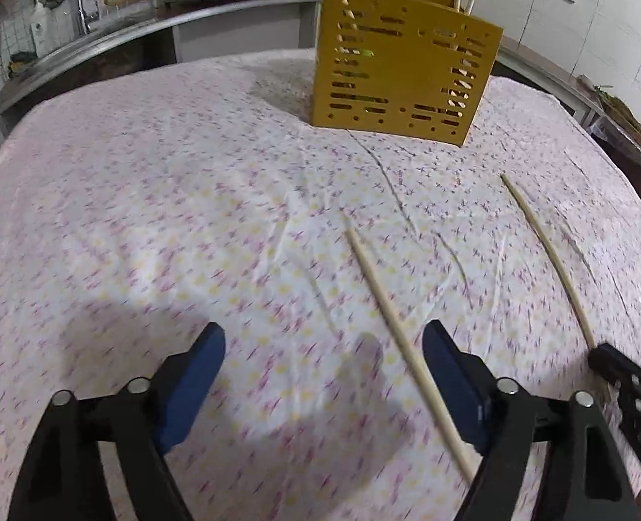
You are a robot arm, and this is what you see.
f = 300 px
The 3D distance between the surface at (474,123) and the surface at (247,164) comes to 266 millimetres.
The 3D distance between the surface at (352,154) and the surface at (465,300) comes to 141 millimetres.
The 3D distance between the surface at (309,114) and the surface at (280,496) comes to 291 millimetres.
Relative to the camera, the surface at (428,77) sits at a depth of 206 millimetres.
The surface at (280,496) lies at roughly 103 millimetres from the camera.
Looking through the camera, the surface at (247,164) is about 211 millimetres away.
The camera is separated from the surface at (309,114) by 260 millimetres.
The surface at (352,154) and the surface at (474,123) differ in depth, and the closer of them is the surface at (352,154).
